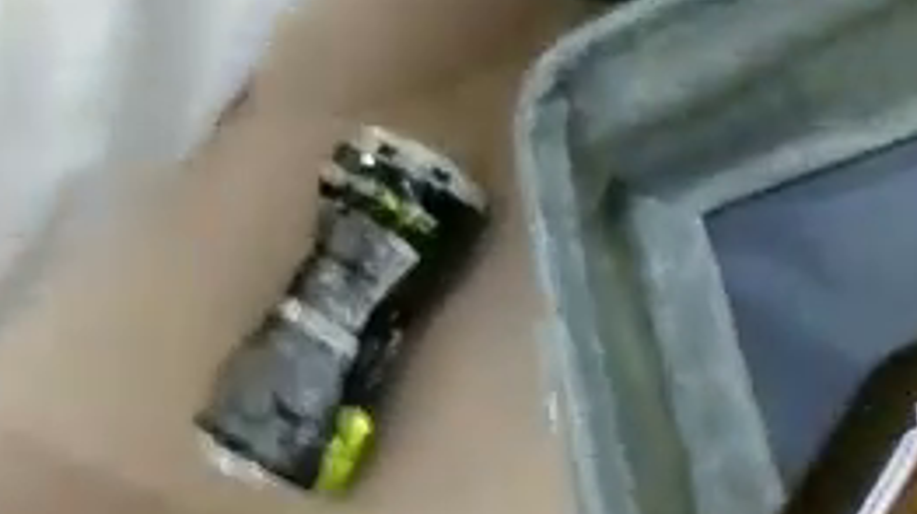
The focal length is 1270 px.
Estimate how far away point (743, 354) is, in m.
0.406
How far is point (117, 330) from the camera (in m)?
0.529
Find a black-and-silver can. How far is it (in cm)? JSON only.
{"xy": [334, 312], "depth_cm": 43.2}
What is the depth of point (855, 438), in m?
0.333
